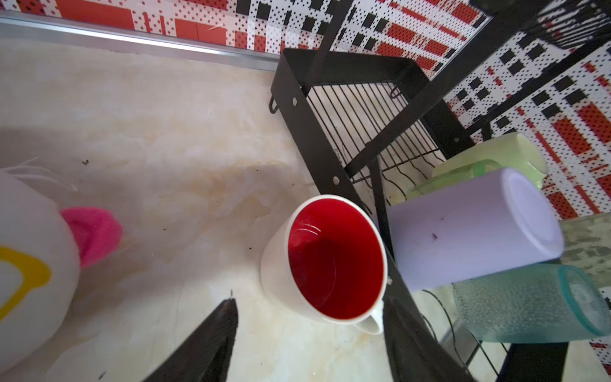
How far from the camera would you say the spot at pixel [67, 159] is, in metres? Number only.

0.178

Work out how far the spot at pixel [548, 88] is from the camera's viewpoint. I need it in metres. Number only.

0.426

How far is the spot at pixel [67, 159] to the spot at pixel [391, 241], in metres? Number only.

0.280

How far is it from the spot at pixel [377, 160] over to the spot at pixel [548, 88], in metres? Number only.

0.515

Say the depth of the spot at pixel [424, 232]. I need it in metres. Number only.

0.174

